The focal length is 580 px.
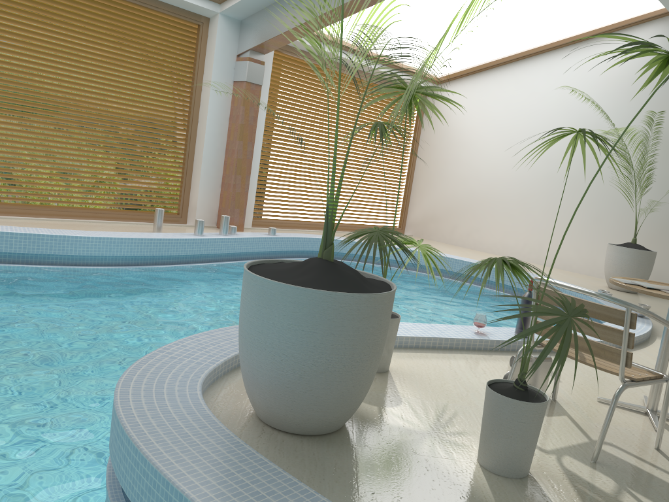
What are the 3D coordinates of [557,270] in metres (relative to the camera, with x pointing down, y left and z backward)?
(0.33, -3.84, -9.96)

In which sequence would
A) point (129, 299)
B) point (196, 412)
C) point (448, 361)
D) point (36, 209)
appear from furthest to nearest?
point (36, 209) → point (129, 299) → point (448, 361) → point (196, 412)

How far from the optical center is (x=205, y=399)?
2.61m

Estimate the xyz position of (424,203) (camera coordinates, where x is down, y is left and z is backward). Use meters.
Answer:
(-1.00, -1.89, -12.19)

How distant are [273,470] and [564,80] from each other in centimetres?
994

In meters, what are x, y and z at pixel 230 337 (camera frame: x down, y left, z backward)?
(0.49, 0.59, -3.30)

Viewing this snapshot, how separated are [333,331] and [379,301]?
0.23 metres

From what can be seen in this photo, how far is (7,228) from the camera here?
5711mm

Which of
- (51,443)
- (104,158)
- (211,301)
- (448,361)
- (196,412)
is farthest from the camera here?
(104,158)

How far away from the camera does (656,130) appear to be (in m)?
9.11

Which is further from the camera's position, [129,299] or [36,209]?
[36,209]

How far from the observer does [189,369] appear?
2.72m

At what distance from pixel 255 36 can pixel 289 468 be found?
7.24 meters

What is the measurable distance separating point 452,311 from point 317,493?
4913mm

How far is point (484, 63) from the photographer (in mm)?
11228

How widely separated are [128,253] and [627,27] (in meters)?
8.46

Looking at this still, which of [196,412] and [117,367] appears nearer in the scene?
[196,412]

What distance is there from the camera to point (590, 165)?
9804mm

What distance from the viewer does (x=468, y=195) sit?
1145 cm

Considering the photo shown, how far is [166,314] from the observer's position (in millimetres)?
4761

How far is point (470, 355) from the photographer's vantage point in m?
3.94

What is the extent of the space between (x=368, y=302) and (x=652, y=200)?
26.3 ft
